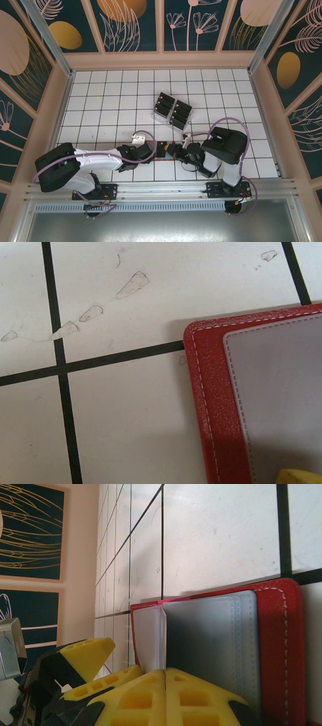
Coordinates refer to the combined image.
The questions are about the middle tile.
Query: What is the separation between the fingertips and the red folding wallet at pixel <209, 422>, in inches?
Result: The Euclidean distance from the gripper fingertips to the red folding wallet at pixel <209, 422> is 1.3 in.
